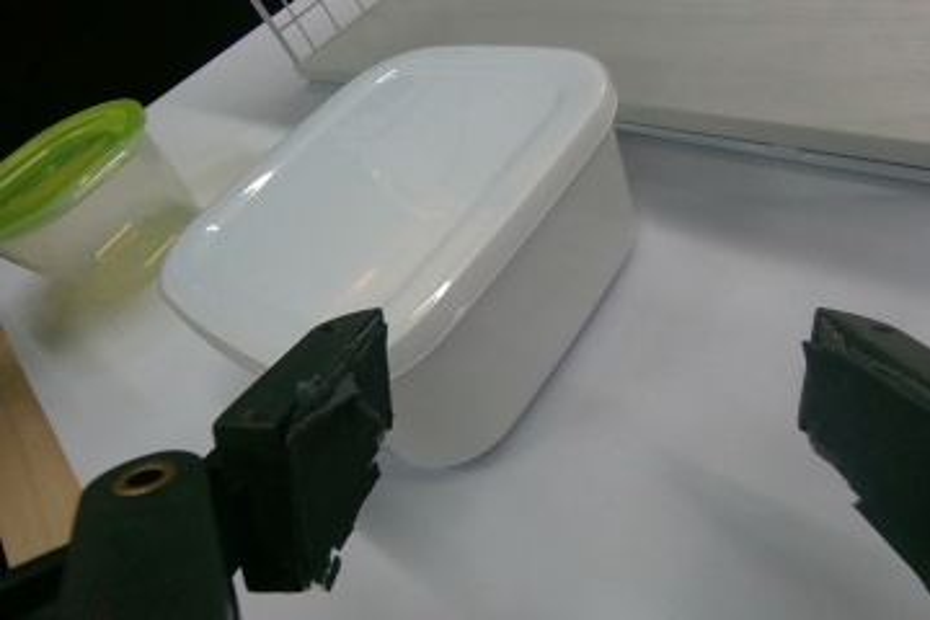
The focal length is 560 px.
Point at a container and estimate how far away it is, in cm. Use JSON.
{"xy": [435, 210], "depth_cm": 15.0}
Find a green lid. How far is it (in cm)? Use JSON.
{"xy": [107, 122], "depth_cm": 29.5}
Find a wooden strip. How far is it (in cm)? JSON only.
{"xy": [40, 486], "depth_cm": 25.0}
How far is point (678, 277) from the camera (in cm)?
18.8
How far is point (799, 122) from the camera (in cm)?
18.9
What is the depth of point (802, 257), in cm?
17.7
